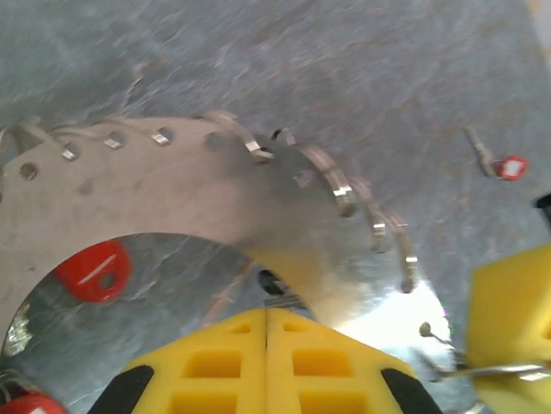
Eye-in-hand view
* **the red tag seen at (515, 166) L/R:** Right
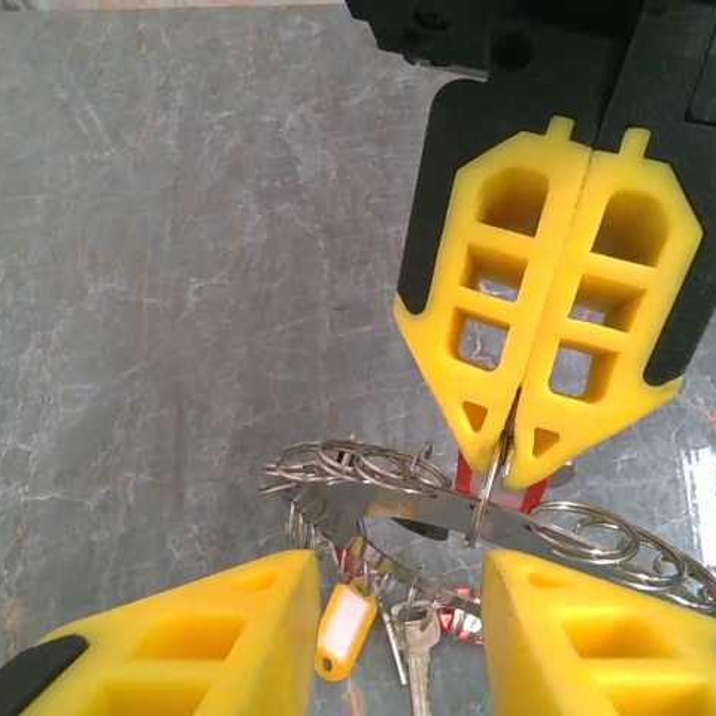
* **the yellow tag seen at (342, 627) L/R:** Left
